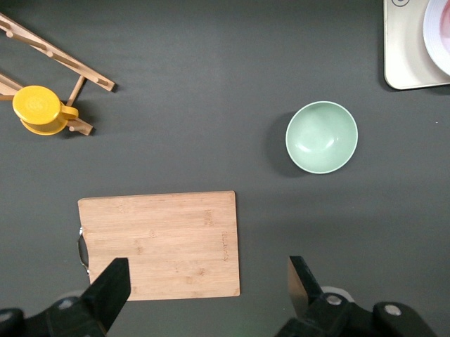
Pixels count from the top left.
- depth reading for the wooden board at (177,239) (inches): 22.9
- the wooden board at (177,239) side relative to gripper (left/right): left
